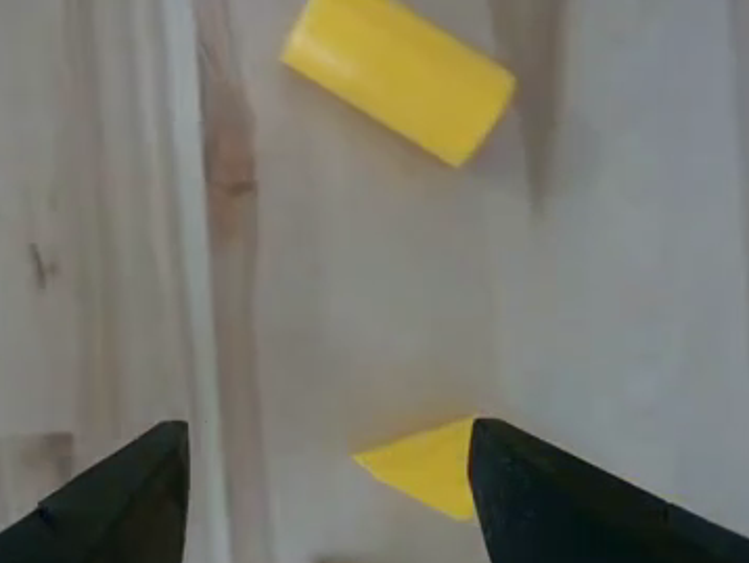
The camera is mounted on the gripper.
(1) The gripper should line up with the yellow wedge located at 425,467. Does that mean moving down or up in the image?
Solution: down
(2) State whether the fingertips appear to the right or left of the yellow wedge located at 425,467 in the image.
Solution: left
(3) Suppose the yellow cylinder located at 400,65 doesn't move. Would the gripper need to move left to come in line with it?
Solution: no
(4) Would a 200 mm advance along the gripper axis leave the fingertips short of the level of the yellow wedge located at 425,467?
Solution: no
